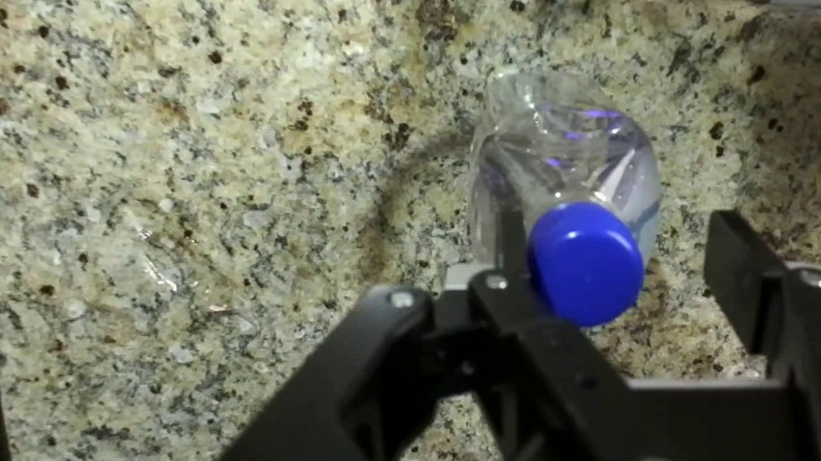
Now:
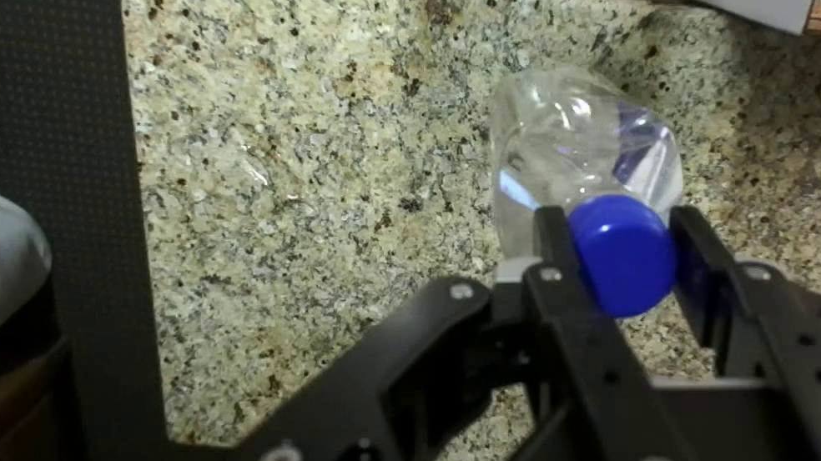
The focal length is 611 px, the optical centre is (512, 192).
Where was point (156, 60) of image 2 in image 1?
[0, 106]
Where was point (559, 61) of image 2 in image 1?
[619, 91]
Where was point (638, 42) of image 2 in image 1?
[738, 61]
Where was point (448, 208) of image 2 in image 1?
hidden
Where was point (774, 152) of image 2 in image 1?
out of view
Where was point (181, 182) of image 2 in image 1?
[46, 290]
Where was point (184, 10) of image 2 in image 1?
[41, 28]
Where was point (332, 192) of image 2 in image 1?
[280, 297]
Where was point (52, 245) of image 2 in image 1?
out of view
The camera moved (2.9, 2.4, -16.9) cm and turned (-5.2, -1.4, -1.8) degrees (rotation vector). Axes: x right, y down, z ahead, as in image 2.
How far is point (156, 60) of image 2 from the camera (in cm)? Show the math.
Match in image 1: (0, 106)
Lens distortion: small
Corrected for the turn = (0, 106) rotated by (5.2, 1.4, 1.8) degrees = (20, 35)
Disparity in x = 20 − 156 = -136 px
Pixels from centre = 20 − 512 = -492 px
Depth = (focal length × move right − pixels from centre × move ahead) ÷ disparity = (611 × 2.9 − (-492) × (-16.9)) ÷ (-136) = (1771.9 − 8314.8) ÷ (-136) = -6542.9 ÷ (-136) = 48.1 cm
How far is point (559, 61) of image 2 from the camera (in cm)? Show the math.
Match in image 1: (619, 91)
Lens distortion: small
Corrected for the turn = (619, 91) rotated by (5.2, 1.4, 1.8) degrees = (641, 36)
Disparity in x = 641 − 559 = 82 px
Pixels from centre = 641 − 512 = 129 px
Depth = (focal length × move right − pixels from centre × move ahead) ÷ disparity = (611 × 2.9 − 129 × (-16.9)) ÷ 82 = (1771.9 − (-2180.1)) ÷ 82 = 3952 ÷ 82 = 48.2 cm
